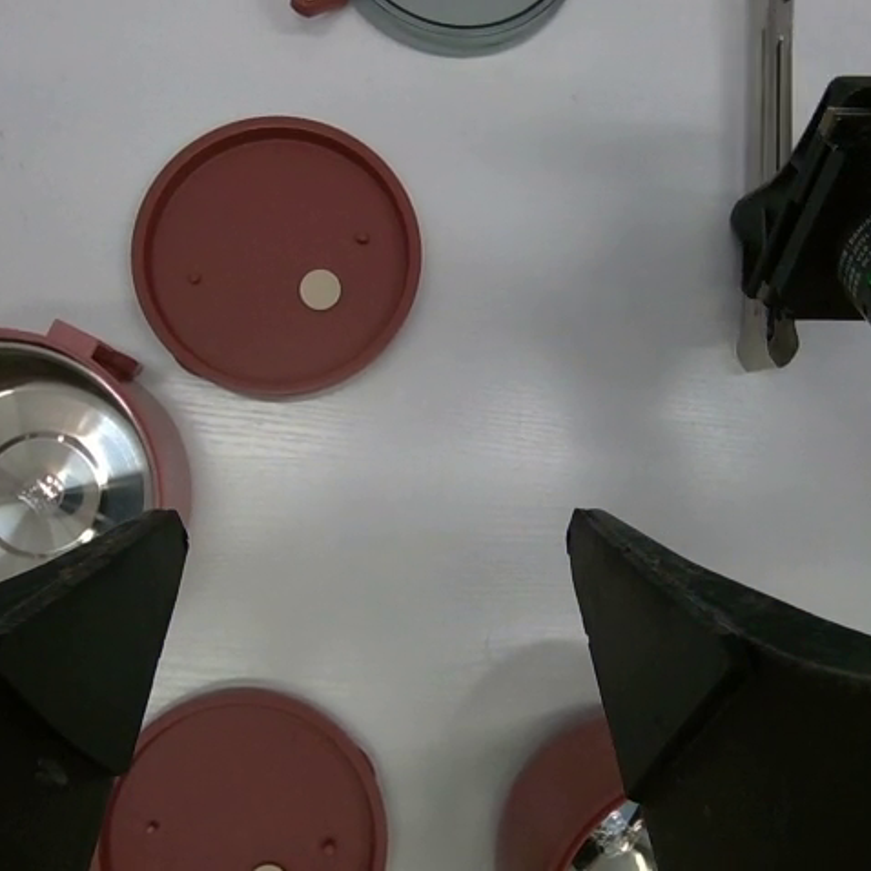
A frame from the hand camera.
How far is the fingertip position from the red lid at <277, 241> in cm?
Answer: 25.5 cm
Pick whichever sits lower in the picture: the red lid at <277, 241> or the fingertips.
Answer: the fingertips
